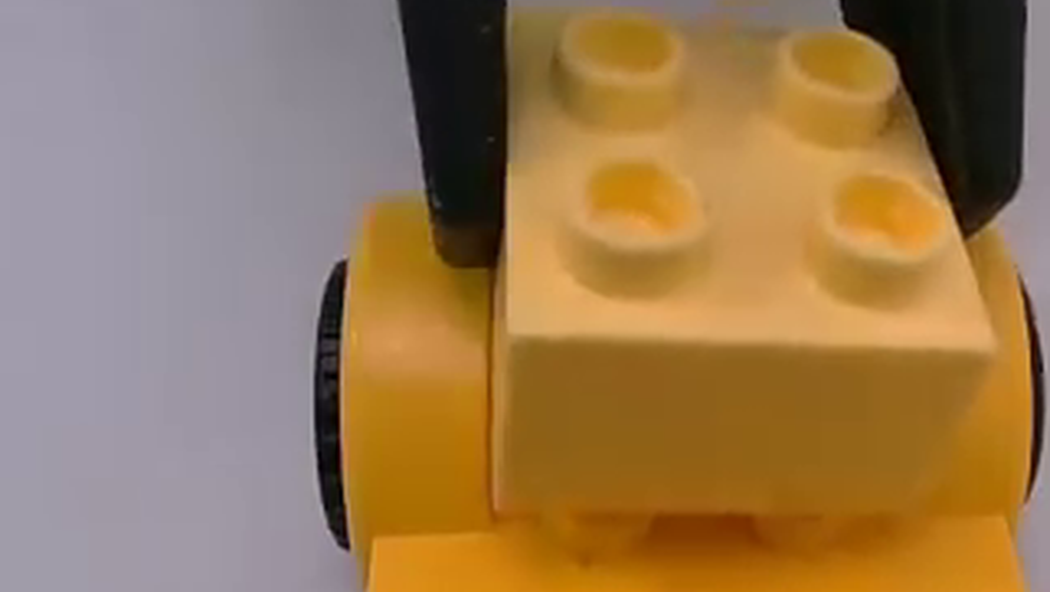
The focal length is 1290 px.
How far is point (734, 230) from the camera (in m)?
0.09
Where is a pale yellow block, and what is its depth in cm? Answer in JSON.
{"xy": [734, 305], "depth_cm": 8.4}
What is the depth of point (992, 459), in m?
0.10
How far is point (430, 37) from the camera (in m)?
0.09
